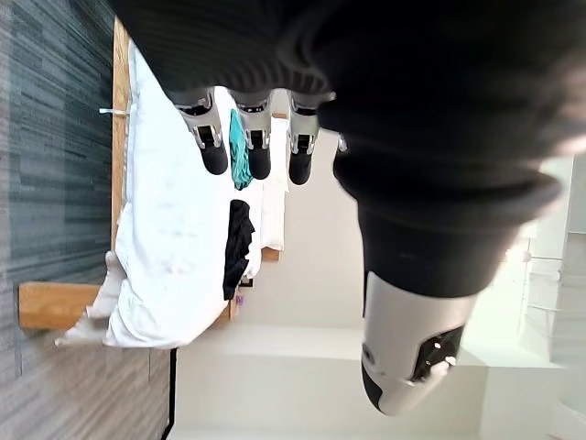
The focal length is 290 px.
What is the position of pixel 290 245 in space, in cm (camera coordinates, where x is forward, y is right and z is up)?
(219.4, -6.7, -6.7)

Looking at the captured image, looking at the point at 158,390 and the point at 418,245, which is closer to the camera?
the point at 418,245

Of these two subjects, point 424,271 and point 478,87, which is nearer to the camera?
point 478,87

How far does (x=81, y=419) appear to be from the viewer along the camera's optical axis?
1063 mm

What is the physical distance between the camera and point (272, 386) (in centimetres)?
184.8

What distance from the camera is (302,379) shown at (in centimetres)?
185.5

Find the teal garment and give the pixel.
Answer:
[239,151]

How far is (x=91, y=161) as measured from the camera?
1043mm

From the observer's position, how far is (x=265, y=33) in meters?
0.063

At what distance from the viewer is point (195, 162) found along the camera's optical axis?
78.1 centimetres

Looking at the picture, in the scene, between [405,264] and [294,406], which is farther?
[294,406]

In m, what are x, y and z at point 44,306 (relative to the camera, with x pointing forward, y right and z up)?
(0.792, -0.704, -0.194)

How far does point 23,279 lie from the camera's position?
31.68 inches

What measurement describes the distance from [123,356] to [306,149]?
1.522 meters

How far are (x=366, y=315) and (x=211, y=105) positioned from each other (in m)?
0.107

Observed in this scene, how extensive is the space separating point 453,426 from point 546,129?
2453 mm

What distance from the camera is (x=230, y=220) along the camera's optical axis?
35.12 inches

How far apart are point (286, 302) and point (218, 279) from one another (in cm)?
143.2
